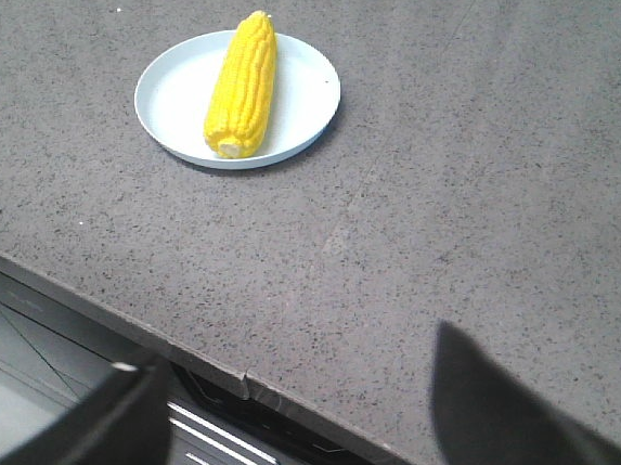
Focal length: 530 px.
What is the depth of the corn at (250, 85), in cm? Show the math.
Real span ≈ 4.7 cm
Opposite edges: (219, 77), (272, 92)
Span in pixels = √((272 − 219)² + (92 − 77)²) = 55 px
Depth = focal length × real span / span in pixels = 530 × 4.7 / 55 = 45.3 cm
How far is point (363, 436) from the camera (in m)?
0.319
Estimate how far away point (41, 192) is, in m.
0.437
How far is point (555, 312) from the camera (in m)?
0.369
